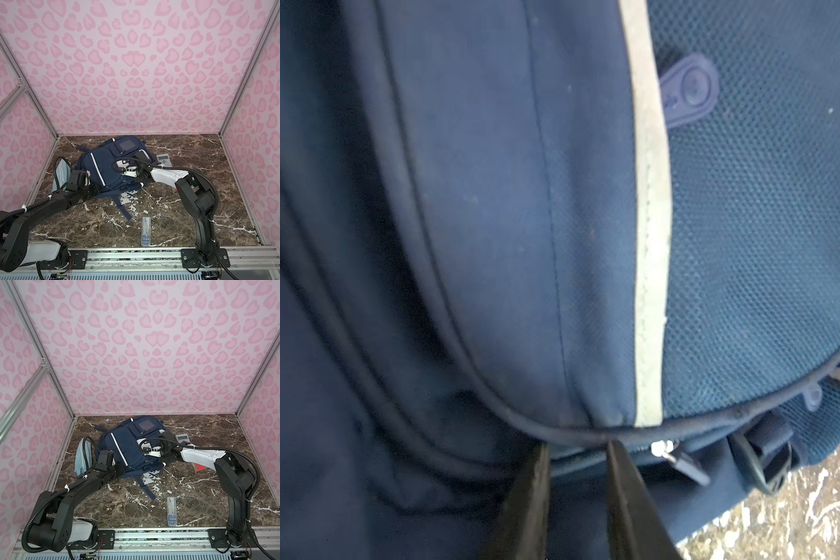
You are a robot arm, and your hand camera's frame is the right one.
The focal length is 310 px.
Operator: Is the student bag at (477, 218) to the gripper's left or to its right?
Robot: left
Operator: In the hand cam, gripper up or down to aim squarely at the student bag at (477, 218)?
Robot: up
